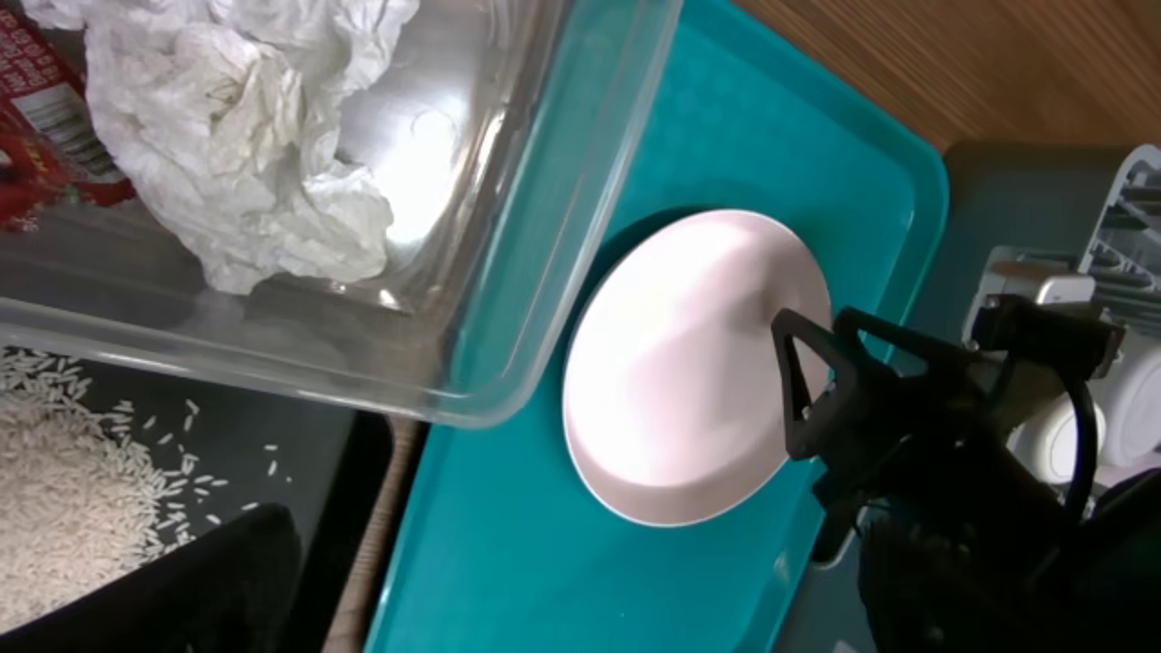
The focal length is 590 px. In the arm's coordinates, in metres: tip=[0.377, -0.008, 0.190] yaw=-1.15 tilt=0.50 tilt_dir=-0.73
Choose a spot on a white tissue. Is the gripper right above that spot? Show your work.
White tissue: at (224, 75)
Spot straight below the gripper: (383, 301)
Error right in the picture ≈ -0.049 m
Error up in the picture ≈ 0.084 m
Picture right, in the arm's axes = (cos(yaw), sin(yaw)) = (cos(-1.15), sin(-1.15)) = (0.408, -0.913)
Picture up, in the arm's axes = (-sin(yaw), cos(yaw)) = (0.913, 0.408)
Move = error right × picture right + error up × picture up = -0.049 × (0.408, -0.913) + 0.084 × (0.913, 0.408) = (0.057, 0.079) m
New position = tip + move = (0.377, -0.008) + (0.057, 0.079) = (0.434, 0.071) m
Length of the move = √(0.057² + 0.079²) = 0.097 m
Lined up (within 0.02 m)? 0.097 ≥ 0.02, so no
